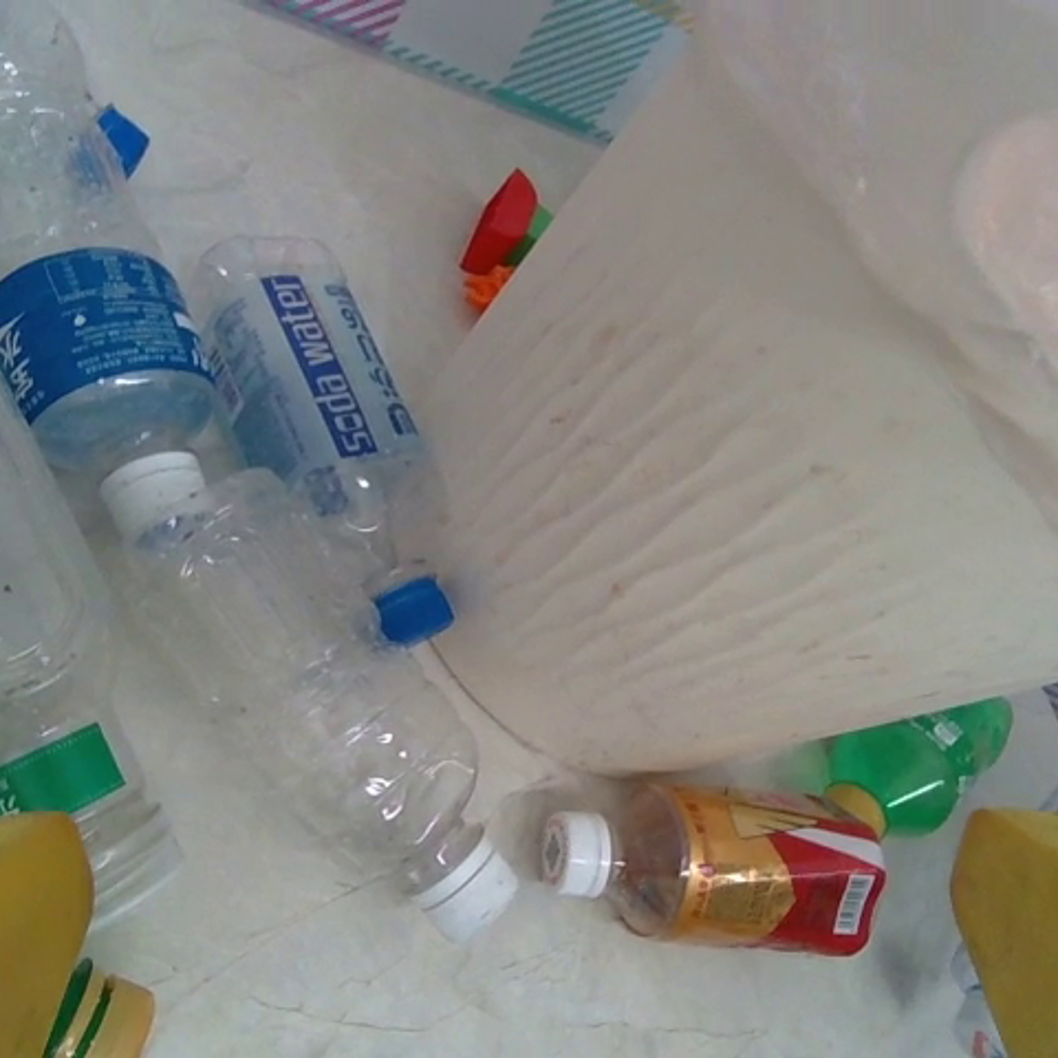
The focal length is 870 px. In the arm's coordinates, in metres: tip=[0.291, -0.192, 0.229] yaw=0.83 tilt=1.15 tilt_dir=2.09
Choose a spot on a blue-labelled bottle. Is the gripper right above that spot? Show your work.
Blue-labelled bottle: pixel (95, 329)
Going straight down, the gripper lands at: (114, 1002)
Error right in the picture ~ -0.055 m
Error up in the picture ~ 0.174 m
Picture right, in the arm's axes = (cos(yaw), sin(yaw)) = (cos(0.83), sin(0.83)) = (0.675, 0.738)
Picture up, in the arm's axes = (-sin(yaw), cos(yaw)) = (-0.738, 0.675)
Move = error right * picture right + error up * picture up = -0.055 * (0.675, 0.738) + 0.174 * (-0.738, 0.675) = (-0.166, 0.077) m
Goal = tip + move = (0.291, -0.192) + (-0.166, 0.077) = (0.125, -0.115) m
Length of the move = sqrt((-0.166)**2 + 0.077**2) = 0.183 m
Lined up (within 0.02 m)? 0.183 >= 0.02, so no
